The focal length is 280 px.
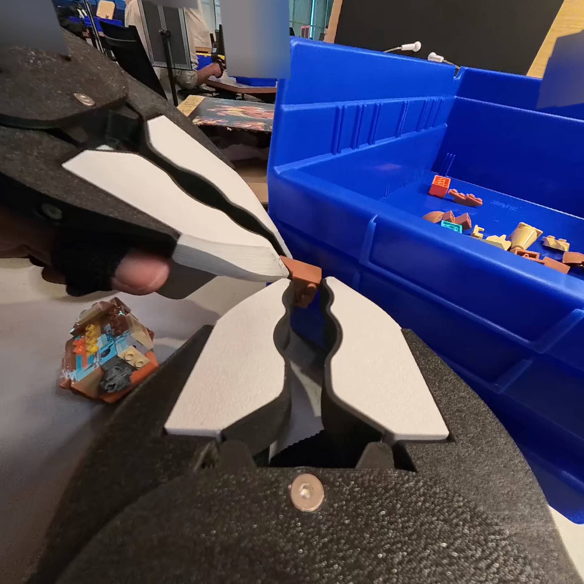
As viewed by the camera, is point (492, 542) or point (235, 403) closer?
point (492, 542)

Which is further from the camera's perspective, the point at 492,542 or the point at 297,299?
the point at 297,299

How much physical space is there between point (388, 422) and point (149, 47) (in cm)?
231.2

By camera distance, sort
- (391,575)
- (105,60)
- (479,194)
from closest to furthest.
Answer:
(391,575), (105,60), (479,194)

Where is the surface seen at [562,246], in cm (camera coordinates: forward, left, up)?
(20.2, -20.7, 3.4)

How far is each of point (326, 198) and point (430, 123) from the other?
22.9 centimetres

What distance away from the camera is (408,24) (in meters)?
0.395

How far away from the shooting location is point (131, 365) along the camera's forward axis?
0.533ft

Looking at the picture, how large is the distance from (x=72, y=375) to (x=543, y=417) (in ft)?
0.758

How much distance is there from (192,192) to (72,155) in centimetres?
4.6

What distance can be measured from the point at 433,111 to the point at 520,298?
0.834 ft

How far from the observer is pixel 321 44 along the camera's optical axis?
0.135 metres

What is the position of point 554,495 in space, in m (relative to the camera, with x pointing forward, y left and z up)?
(0.120, -0.122, -0.095)

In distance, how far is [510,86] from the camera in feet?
0.876

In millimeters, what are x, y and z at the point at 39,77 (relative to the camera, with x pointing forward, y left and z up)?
(105, 88, 75)

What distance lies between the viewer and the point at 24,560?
12.4cm

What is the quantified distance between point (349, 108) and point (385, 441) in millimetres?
180

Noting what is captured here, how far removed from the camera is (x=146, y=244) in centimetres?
11.2

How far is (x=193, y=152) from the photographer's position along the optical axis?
0.136 metres

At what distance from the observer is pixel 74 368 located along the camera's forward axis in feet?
0.533

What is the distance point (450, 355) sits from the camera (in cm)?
12.2

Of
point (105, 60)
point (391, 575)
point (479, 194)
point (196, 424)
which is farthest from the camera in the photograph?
point (479, 194)

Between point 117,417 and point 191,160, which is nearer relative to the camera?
point 117,417
